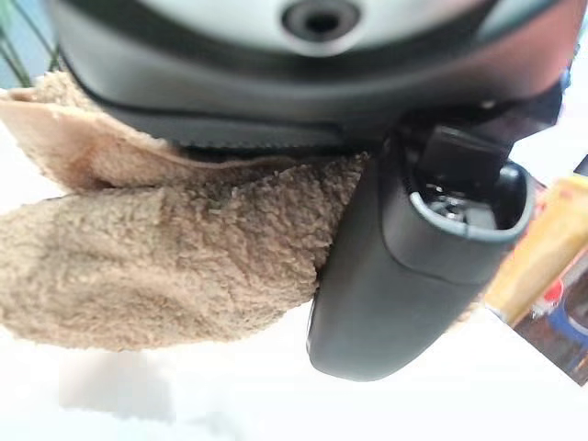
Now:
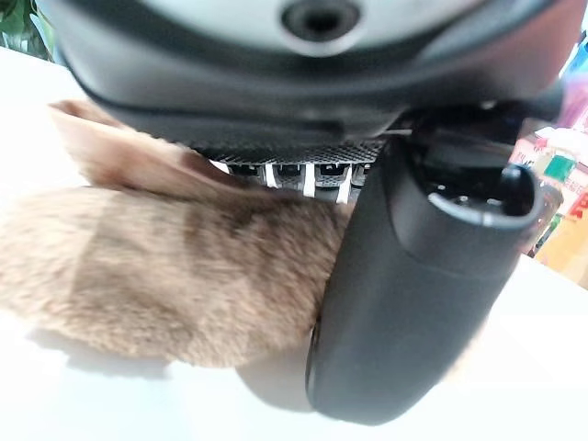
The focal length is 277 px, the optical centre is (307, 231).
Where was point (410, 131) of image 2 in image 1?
on the gripper
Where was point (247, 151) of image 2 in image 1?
on the gripper
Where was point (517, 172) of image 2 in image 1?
on the gripper
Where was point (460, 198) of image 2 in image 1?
on the gripper
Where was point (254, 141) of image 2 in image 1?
on the gripper
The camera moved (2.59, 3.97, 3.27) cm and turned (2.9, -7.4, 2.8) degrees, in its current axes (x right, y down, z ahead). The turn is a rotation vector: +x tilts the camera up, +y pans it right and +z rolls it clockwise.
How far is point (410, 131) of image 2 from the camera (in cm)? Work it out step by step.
In image 1: it moves with the camera, so can't triangulate
Estimated depth ≈ 5.8 cm
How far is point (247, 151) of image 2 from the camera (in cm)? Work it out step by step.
In image 1: it moves with the camera, so can't triangulate
Estimated depth ≈ 7.4 cm
